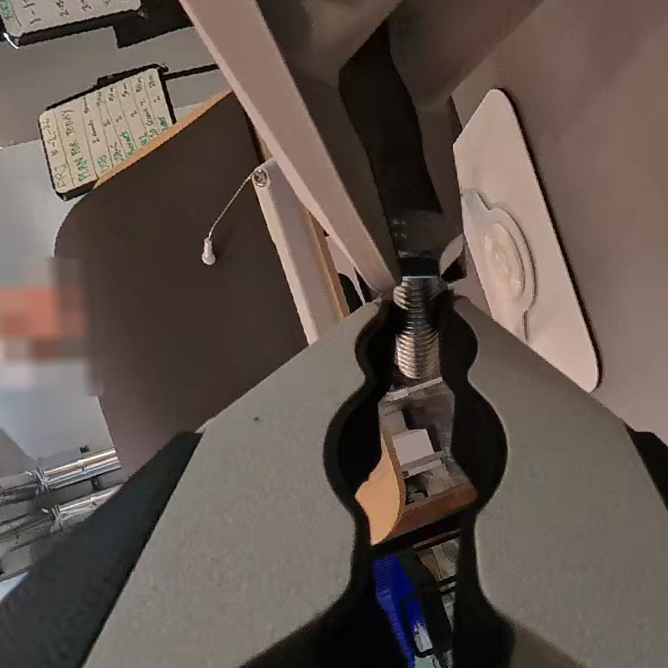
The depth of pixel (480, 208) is 22 inches.
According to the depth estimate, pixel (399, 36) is 6 inches from the camera.
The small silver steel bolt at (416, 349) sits 5 inches from the camera.
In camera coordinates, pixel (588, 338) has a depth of 17 inches.
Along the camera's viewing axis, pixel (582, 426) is 4 inches out.
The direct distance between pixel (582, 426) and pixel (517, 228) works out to 17 inches.
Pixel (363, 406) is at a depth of 4 inches.
